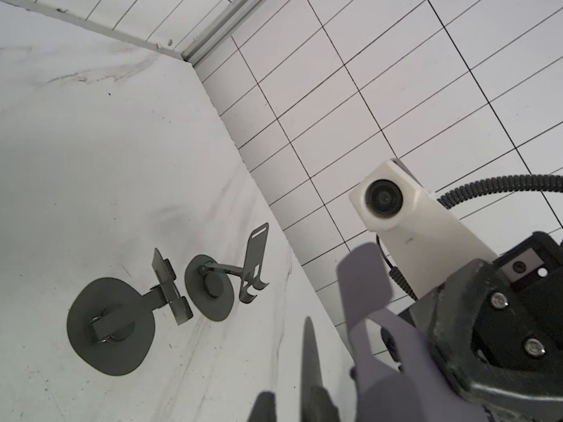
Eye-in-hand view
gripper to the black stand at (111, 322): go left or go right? left
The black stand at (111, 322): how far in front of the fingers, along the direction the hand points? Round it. around 0.17 meters
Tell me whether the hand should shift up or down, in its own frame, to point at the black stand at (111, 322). down
